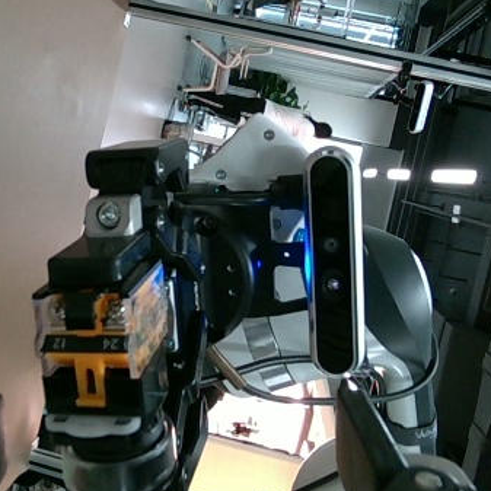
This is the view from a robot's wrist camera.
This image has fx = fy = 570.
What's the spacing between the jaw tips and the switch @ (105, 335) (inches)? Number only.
2.2

